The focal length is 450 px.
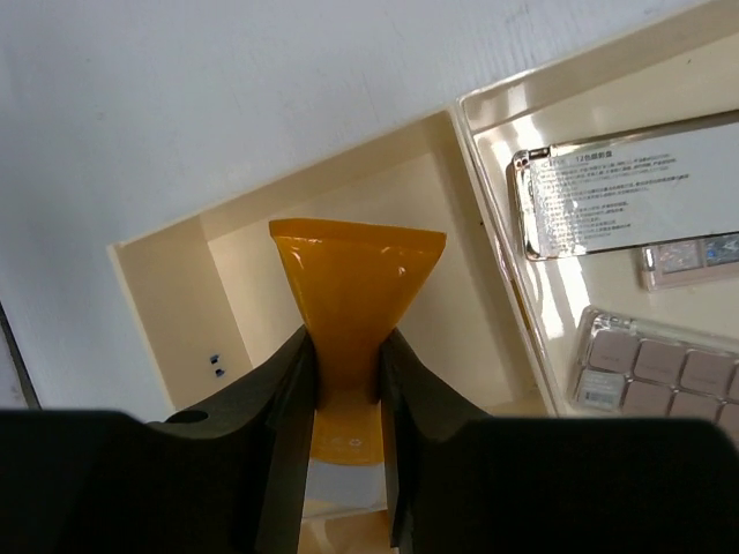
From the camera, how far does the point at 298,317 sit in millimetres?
268

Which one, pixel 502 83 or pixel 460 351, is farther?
pixel 460 351

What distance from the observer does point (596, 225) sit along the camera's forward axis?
0.204 m

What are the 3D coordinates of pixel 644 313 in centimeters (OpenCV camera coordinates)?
(13.7, 1.5, 22.4)

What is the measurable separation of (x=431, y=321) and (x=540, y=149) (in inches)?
4.06

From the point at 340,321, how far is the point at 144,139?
22.4 cm

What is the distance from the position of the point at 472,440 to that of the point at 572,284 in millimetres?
214

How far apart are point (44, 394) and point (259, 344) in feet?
0.591

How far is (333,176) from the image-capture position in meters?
0.220

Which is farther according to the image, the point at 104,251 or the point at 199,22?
the point at 104,251

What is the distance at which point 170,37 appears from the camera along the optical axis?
0.264 meters

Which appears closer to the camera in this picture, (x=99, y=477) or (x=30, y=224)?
(x=99, y=477)

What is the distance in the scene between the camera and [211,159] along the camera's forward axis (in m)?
0.269

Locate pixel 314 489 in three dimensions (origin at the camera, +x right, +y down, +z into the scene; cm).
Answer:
(-2.0, 7.6, 16.5)

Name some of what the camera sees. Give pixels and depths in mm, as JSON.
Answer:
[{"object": "tube", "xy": [352, 278], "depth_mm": 121}]

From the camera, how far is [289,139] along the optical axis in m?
0.257

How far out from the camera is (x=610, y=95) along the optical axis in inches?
8.46

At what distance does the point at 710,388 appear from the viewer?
212mm
